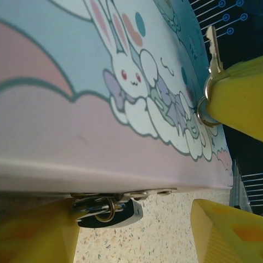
For this image, is the speckled beige tabletop near (x=177, y=235) less than 120 millimetres away from the camera?
No.
Which object has the greater depth, the surface at (x=261, y=177) or the tiny padlock near (x=114, y=211)?
The surface at (x=261, y=177).
Check whether the surface at (x=216, y=104) lies at a greater depth than the surface at (x=225, y=243).
Yes.
What is the range offset of the surface at (x=245, y=24) behind the surface at (x=253, y=66)?
459 millimetres.
What's the z-distance of the surface at (x=233, y=37) from the camera?
571 millimetres.
I'm wondering how far the tiny padlock near (x=114, y=211) is from the surface at (x=253, y=66).
85 millimetres.
how far is it the speckled beige tabletop near (x=177, y=235) to the surface at (x=238, y=55)
543 millimetres.
How far back from the lens is the surface at (x=238, y=55)?
579 millimetres.
